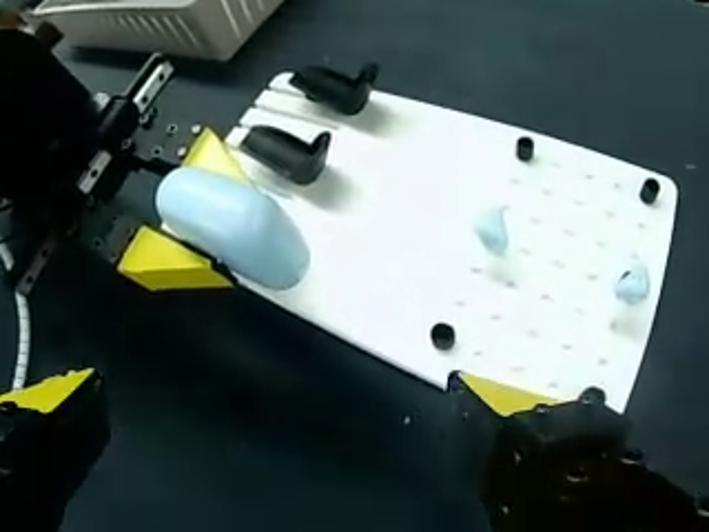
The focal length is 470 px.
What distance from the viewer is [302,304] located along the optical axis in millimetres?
254

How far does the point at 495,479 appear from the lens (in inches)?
3.22

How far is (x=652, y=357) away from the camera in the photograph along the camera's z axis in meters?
0.203

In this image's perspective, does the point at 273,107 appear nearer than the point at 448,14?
Yes

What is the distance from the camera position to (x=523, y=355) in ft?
0.705

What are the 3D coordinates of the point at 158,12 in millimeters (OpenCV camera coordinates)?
(-164, -218, 333)

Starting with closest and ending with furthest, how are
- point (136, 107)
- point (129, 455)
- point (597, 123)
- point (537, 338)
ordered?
point (136, 107) → point (537, 338) → point (129, 455) → point (597, 123)

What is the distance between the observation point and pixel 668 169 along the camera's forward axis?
0.798ft

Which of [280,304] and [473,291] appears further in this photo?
[280,304]

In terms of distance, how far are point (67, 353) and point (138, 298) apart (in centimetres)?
7.0

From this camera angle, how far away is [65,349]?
282 millimetres

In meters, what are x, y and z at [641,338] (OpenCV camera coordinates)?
(0.145, 0.040, 0.203)

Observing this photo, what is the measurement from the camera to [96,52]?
470mm

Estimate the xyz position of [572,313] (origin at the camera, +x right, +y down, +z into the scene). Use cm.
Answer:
(11.0, 2.6, 21.7)

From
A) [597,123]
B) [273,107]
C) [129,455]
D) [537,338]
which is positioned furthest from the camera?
[273,107]

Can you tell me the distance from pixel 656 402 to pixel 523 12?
307 millimetres

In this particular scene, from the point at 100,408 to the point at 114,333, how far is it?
0.212m

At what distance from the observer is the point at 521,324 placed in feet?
0.728

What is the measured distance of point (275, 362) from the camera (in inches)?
9.82

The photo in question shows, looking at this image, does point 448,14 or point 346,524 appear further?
point 448,14

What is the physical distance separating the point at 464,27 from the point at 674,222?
0.222m

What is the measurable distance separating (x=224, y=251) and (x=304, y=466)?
0.136m

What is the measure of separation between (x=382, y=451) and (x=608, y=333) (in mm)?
124
